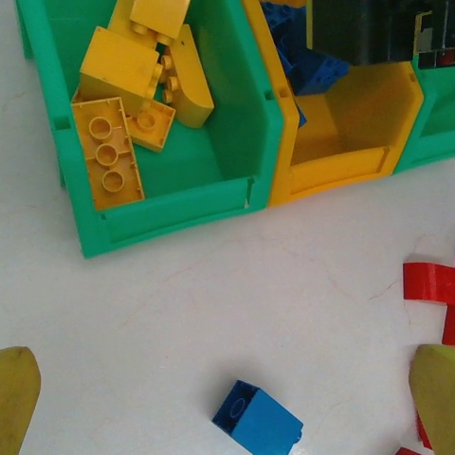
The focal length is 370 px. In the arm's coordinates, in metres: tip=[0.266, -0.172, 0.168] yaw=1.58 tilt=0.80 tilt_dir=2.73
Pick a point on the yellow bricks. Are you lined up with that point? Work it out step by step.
Yellow bricks: pixel (118, 71)
Spot straight below the gripper: (127, 343)
Error right in the image ≈ -0.023 m
Error up in the image ≈ 0.152 m
Image right, in the arm's axes = (cos(yaw), sin(yaw)) = (cos(1.58), sin(1.58)) = (-0.009, 1.000)
Image up, in the arm's axes = (-sin(yaw), cos(yaw)) = (-1.000, -0.009)
Move = error right × image right + error up × image up = -0.023 × (-0.009, 1.000) + 0.152 × (-1.000, -0.009) = (-0.152, -0.024) m
Goal = tip + move = (0.266, -0.172) + (-0.152, -0.024) = (0.114, -0.196) m
Distance to move = √((-0.152)² + (-0.024)²) = 0.154 m
Lined up (within 0.02 m)? 0.154 ≥ 0.02, so no
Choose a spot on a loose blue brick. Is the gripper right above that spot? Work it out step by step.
Loose blue brick: pixel (257, 422)
Spot straight below the gripper: (127, 343)
Error right in the image ≈ 0.073 m
Error up in the image ≈ -0.045 m
Image right, in the arm's axes = (cos(yaw), sin(yaw)) = (cos(1.58), sin(1.58)) = (-0.009, 1.000)
Image up, in the arm's axes = (-sin(yaw), cos(yaw)) = (-1.000, -0.009)
Move = error right × image right + error up × image up = 0.073 × (-0.009, 1.000) + (-0.045) × (-1.000, -0.009) = (0.044, 0.073) m
Goal = tip + move = (0.266, -0.172) + (0.044, 0.073) = (0.310, -0.099) m
Distance to move = √(0.044² + 0.073²) = 0.085 m
Lined up (within 0.02 m)? 0.085 ≥ 0.02, so no
